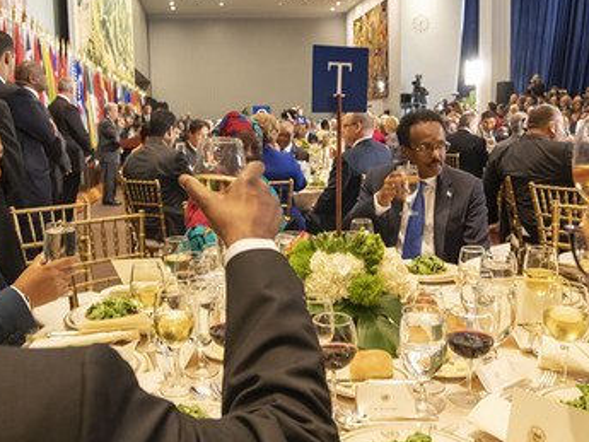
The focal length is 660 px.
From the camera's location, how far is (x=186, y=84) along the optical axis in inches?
1032

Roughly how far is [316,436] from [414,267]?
165 centimetres

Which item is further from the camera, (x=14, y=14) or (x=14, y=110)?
(x=14, y=14)

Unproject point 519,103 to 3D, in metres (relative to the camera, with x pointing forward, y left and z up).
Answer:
(13.83, -4.58, 2.42)

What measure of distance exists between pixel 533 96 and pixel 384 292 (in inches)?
559

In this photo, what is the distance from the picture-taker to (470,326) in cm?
142

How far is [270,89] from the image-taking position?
1045 inches

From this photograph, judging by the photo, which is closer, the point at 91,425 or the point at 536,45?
the point at 91,425

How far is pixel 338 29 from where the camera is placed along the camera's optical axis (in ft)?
89.6

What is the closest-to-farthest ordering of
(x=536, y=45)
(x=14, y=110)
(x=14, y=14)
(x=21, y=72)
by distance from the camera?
(x=14, y=110) → (x=21, y=72) → (x=14, y=14) → (x=536, y=45)

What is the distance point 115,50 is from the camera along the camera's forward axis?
13168mm

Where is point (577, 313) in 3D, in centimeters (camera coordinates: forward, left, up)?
(150, -62, -20)

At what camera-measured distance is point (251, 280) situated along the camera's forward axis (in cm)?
99

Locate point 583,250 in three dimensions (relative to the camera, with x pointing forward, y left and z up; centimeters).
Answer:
(180, -75, -7)

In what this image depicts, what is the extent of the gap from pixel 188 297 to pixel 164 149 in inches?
153

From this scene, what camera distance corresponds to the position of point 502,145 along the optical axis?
530 centimetres

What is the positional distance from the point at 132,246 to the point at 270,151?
1.79 metres

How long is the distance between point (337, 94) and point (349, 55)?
0.25m

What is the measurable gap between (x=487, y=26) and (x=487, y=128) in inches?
109

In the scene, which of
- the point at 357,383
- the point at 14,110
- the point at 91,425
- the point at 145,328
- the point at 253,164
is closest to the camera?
the point at 91,425

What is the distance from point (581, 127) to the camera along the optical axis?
67.6 inches

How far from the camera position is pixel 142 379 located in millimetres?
1522

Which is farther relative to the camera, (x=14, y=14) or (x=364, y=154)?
(x=14, y=14)
